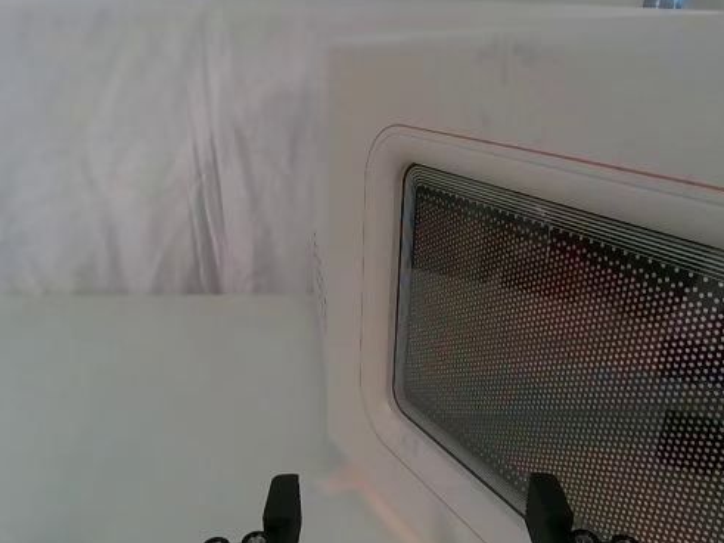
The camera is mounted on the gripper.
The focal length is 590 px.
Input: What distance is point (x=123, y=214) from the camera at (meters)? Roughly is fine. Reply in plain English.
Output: The distance between the lens and point (x=123, y=214) is 0.66 meters.
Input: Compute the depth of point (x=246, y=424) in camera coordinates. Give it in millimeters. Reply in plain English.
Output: The distance from the camera to point (x=246, y=424) is 413 millimeters.
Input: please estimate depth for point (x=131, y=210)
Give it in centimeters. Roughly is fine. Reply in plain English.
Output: Looking through the camera, point (x=131, y=210) is about 66 centimeters away.
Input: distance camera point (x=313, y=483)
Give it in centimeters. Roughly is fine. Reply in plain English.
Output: Measured from the camera, point (x=313, y=483) is 36 centimeters away.
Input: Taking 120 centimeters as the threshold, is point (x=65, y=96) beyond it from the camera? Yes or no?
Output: no
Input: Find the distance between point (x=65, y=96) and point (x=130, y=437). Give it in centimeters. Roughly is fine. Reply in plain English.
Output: A straight line from point (x=65, y=96) to point (x=130, y=437) would be 39 centimeters long.
